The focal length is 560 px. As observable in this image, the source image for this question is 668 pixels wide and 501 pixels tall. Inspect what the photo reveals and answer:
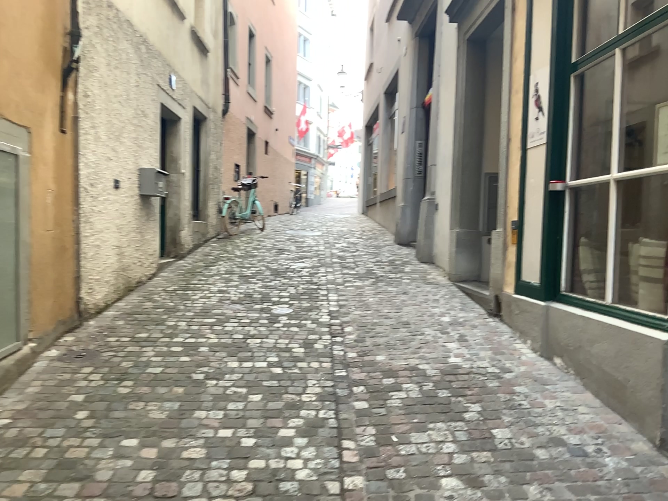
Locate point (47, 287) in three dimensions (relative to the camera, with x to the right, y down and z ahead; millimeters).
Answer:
(-1950, 251, 3859)

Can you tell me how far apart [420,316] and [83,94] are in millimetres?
3330

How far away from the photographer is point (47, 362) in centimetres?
363

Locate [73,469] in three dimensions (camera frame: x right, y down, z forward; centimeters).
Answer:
(-111, 95, 243)

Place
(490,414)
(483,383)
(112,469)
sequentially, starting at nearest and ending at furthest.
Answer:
(112,469)
(490,414)
(483,383)

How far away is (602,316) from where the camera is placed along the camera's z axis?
314cm

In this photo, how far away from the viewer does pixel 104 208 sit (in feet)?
16.1

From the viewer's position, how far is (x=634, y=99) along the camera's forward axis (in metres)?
3.85

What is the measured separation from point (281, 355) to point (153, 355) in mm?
881

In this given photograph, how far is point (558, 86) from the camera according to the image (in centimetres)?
375

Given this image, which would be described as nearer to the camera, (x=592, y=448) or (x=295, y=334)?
(x=592, y=448)

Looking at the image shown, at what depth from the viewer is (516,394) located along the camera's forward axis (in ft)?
10.6

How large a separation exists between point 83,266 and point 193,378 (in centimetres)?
168

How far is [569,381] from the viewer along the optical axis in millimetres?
3395

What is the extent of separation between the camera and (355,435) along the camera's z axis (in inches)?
110

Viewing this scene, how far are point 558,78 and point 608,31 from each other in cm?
39

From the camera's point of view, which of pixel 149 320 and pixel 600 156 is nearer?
pixel 600 156

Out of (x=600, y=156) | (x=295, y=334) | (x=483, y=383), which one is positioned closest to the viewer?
(x=483, y=383)

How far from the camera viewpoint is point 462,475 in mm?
2430

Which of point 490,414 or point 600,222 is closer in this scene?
point 490,414

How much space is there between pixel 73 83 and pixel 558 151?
11.9ft

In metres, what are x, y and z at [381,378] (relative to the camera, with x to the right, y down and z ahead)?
(0.33, 0.81, 3.52)

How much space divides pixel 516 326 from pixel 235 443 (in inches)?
98.6
